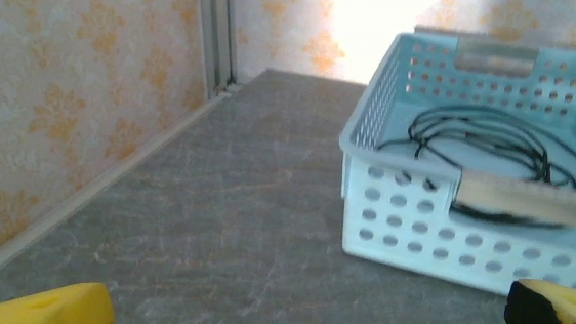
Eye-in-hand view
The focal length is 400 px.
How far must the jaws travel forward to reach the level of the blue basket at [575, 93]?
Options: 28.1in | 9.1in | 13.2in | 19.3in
13.2in
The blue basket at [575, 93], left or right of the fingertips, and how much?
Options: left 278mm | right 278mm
right 278mm
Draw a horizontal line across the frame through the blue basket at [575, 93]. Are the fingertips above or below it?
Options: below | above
below
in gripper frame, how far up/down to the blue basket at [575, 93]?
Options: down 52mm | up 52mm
down 52mm
